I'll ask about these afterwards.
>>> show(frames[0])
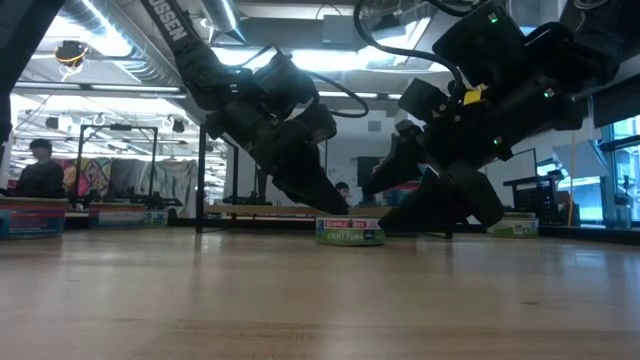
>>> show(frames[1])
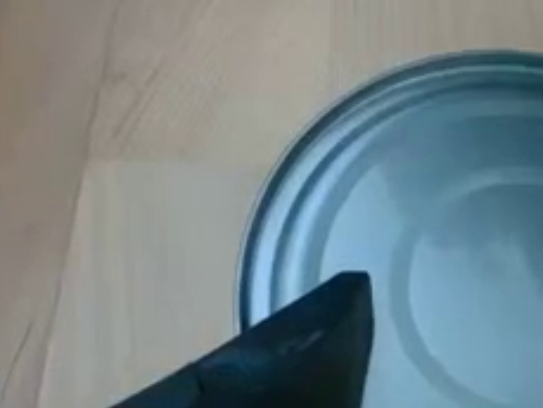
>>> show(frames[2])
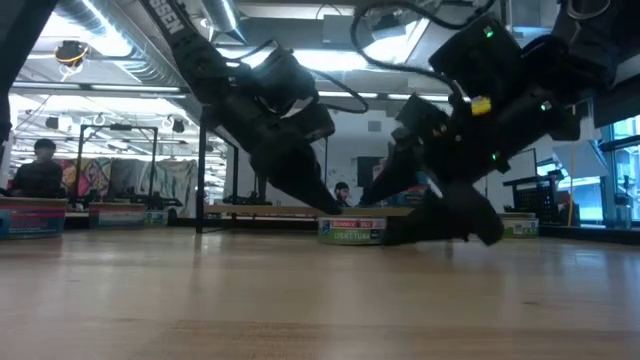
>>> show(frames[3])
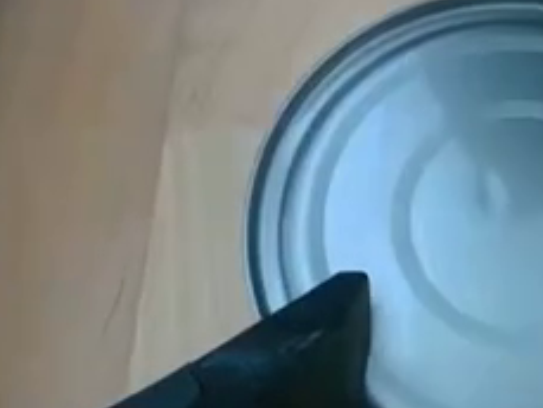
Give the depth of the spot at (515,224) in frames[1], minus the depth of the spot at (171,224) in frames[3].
-0.021 meters
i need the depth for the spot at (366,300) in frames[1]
Around 0.104 meters
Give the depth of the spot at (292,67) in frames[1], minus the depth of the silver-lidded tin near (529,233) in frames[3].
0.044 meters
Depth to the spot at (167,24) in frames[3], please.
Around 0.145 meters
